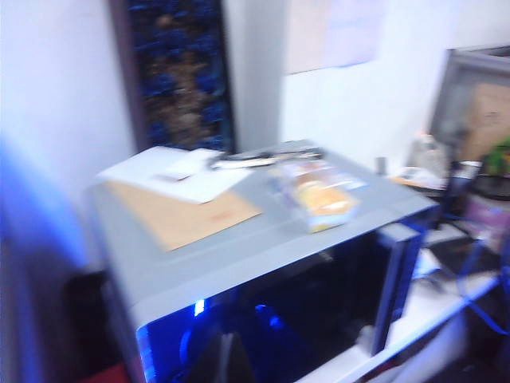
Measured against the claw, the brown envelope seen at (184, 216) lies left.
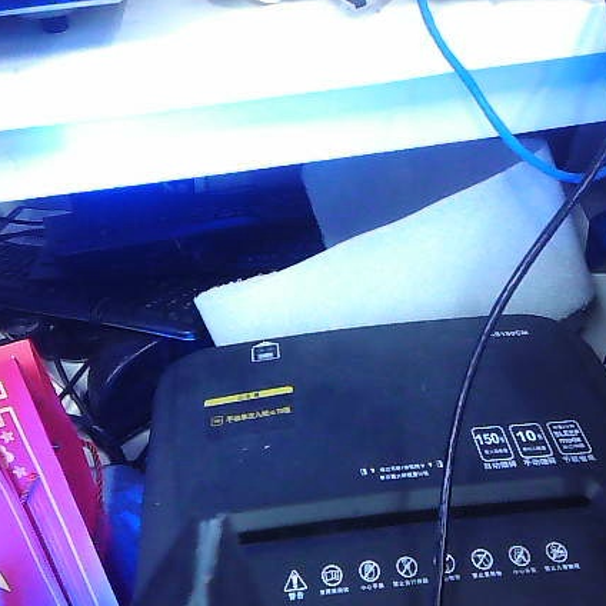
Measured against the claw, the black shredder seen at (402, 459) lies right.
